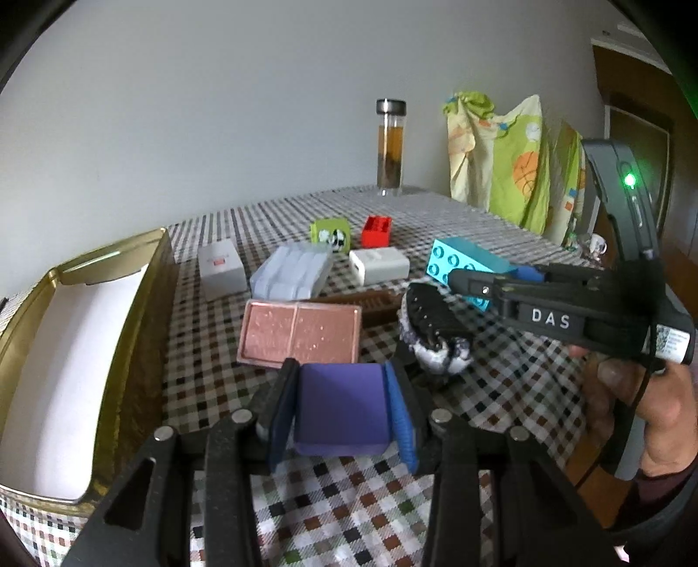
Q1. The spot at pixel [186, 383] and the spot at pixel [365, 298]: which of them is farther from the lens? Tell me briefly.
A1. The spot at pixel [365, 298] is farther.

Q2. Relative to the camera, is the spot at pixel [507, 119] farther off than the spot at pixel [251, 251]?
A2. Yes

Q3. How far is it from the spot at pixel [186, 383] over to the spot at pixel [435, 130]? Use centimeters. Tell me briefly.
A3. ~79.4 cm

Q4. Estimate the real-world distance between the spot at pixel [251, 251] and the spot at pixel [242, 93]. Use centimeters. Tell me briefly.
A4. About 34.7 cm.

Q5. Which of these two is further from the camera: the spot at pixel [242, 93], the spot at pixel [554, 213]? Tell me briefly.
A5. Probably the spot at pixel [554, 213].

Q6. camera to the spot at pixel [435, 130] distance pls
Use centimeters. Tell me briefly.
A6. It's roughly 61.2 cm from the lens.

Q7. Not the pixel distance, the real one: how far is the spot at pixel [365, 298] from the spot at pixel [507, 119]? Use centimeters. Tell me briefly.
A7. It comes to 80.5 cm.

